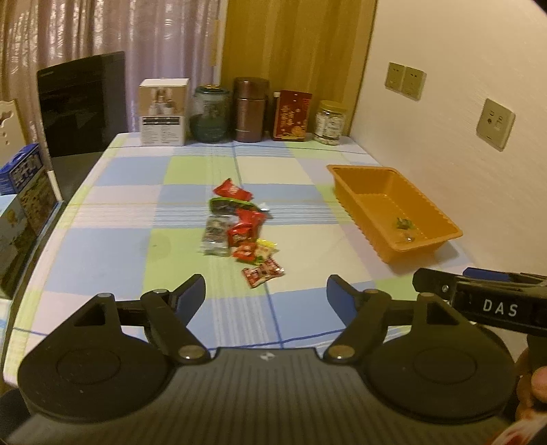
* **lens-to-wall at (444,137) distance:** 0.500 m
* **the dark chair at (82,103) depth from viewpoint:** 0.677 m
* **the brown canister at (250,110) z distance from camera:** 0.710 m
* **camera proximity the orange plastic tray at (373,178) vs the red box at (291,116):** The orange plastic tray
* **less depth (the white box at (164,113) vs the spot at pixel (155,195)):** The spot at pixel (155,195)
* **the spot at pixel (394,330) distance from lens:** 0.298 m
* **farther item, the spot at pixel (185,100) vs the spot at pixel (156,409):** The spot at pixel (185,100)
